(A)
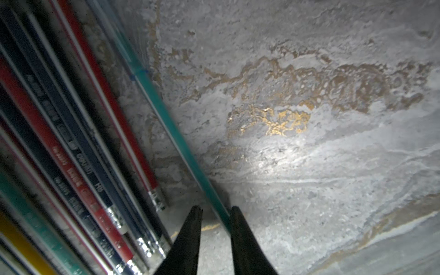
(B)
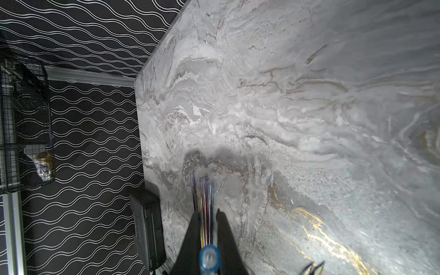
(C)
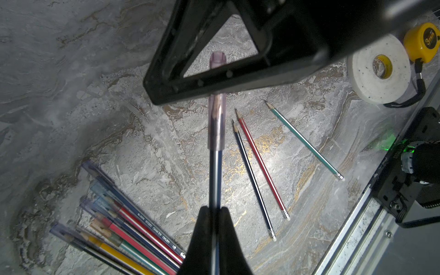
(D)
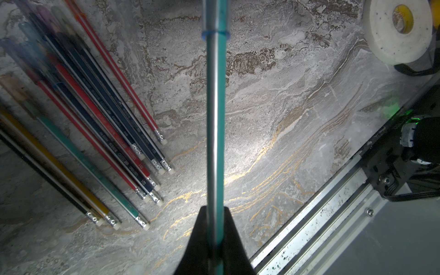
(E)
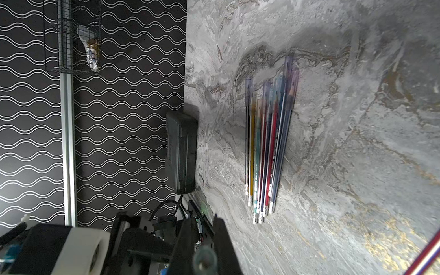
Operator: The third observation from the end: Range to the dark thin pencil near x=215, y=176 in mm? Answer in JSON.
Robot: {"value_mm": 89}
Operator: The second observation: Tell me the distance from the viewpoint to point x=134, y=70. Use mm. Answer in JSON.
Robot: {"value_mm": 677}
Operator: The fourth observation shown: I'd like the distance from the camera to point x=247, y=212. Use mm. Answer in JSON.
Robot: {"value_mm": 198}
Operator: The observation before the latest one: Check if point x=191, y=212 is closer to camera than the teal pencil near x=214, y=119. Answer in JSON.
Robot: {"value": false}
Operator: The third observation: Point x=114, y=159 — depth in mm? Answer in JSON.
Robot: {"value_mm": 213}
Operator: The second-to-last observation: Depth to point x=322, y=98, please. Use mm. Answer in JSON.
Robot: {"value_mm": 217}
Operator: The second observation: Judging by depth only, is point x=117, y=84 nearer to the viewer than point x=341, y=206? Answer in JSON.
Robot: {"value": false}
